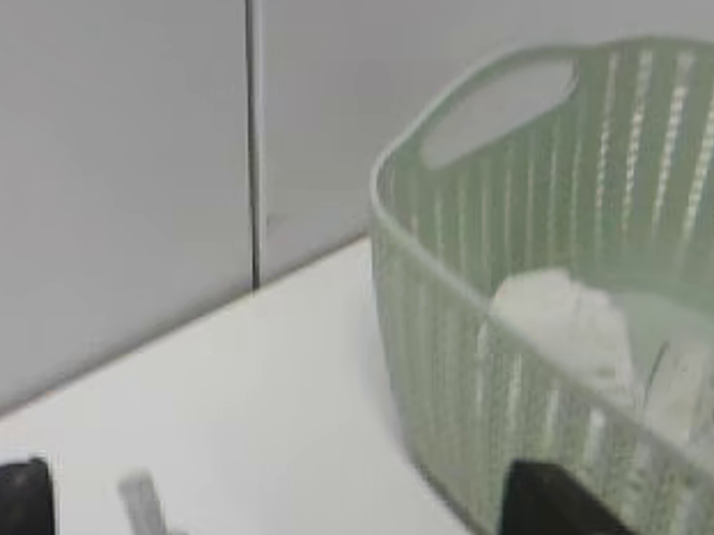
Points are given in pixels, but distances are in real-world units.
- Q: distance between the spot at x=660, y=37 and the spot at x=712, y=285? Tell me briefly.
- approx 8.6 cm
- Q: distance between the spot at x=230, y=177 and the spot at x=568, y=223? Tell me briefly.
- approx 11.4 cm
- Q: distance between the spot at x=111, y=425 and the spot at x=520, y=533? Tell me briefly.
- approx 24.8 cm
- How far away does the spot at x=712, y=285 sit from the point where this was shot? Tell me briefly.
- Roughly 38.9 cm from the viewpoint.
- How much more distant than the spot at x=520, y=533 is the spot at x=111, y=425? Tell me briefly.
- 22.9 cm behind.
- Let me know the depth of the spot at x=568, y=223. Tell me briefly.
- The depth is 38.4 cm.
